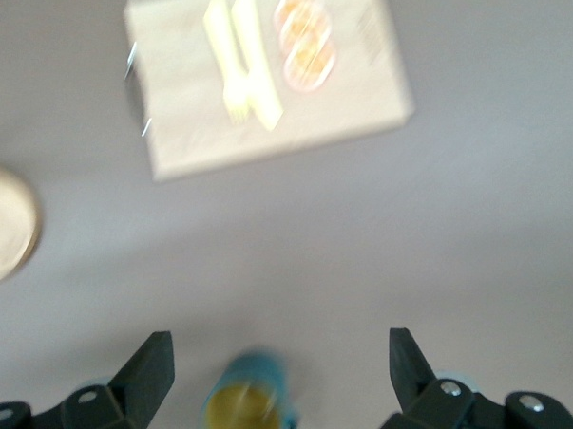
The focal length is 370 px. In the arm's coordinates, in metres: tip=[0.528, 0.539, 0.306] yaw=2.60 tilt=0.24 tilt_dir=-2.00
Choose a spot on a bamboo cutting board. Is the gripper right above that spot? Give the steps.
Bamboo cutting board: at (364, 99)
Where the gripper would land: (303, 278)
Gap right in the picture ≈ 0.085 m
Gap up in the picture ≈ 0.232 m
Picture right, in the arm's axes = (cos(yaw), sin(yaw)) = (cos(2.60), sin(2.60)) = (-0.857, 0.516)
Picture up, in the arm's axes = (-sin(yaw), cos(yaw)) = (-0.516, -0.857)
Move = gap right × picture right + gap up × picture up = 0.085 × (-0.857, 0.516) + 0.232 × (-0.516, -0.857) = (-0.193, -0.155) m
Target = tip + move = (0.528, 0.539) + (-0.193, -0.155) = (0.335, 0.384) m
Length of the move = √((-0.193)² + (-0.155)²) = 0.248 m
Lined up (within 0.02 m)? 0.248 ≥ 0.02, so no
